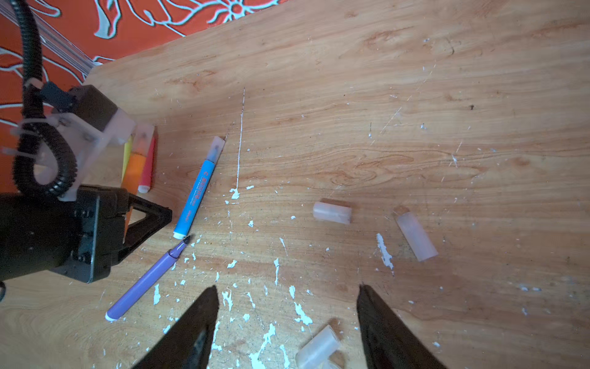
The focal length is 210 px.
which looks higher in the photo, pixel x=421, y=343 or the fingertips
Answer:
The fingertips
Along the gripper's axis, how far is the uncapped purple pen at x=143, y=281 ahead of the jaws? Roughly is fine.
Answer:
4 inches
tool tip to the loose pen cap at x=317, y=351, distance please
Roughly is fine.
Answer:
4 inches
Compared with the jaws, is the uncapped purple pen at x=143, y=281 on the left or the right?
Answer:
Left
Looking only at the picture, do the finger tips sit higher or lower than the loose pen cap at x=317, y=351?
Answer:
Higher
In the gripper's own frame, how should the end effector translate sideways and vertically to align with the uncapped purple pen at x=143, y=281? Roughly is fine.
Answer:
Left by 7 inches / down by 5 inches
